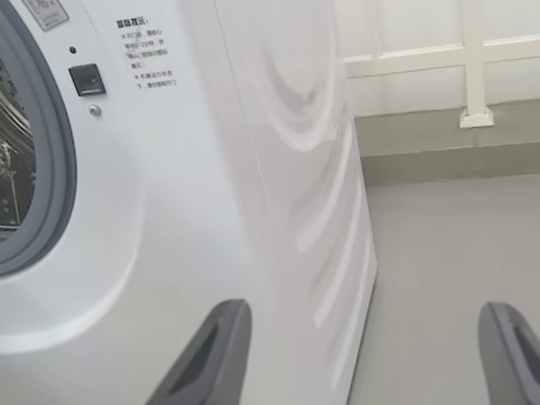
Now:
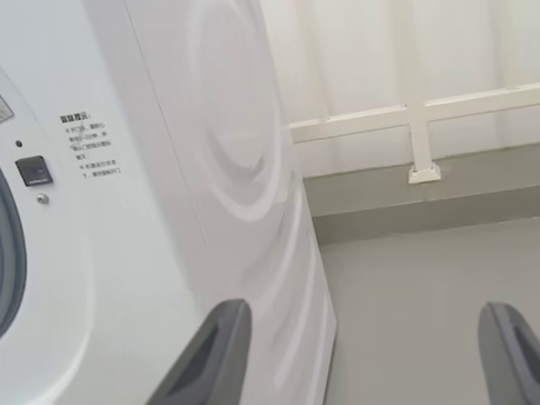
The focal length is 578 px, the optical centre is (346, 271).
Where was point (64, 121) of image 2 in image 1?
[120, 26]
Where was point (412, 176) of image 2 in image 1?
[463, 120]
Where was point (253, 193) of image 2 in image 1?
[306, 121]
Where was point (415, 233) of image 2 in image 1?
[462, 181]
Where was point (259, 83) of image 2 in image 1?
[317, 6]
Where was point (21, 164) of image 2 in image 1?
[75, 72]
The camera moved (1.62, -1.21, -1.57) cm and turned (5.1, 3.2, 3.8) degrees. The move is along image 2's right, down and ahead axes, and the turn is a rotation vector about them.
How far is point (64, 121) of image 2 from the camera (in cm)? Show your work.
In image 1: (120, 26)
Lens distortion: small
With the camera's turn undone = (120, 26) rotated by (-5.1, -3.2, -3.8) degrees = (76, 96)
Disparity in y = 96 - 121 = -25 px
Pixels from centre = 96 - 271 = -175 px
Depth = (focal length * move down - pixels from centre * move ahead) / disparity = (578 * (-1.21) - (-175) * (-1.57)) / (-25) = (-699.38 - 274.75) / (-25) = -974.13 / (-25) = 39.0 cm
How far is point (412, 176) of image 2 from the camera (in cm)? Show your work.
In image 1: (463, 120)
Lens distortion: small
With the camera's turn undone = (463, 120) rotated by (-5.1, -3.2, -3.8) degrees = (420, 169)
Disparity in x = 420 - 412 = 8 px, too small to triangulate
Depth ≈ 133.6 cm
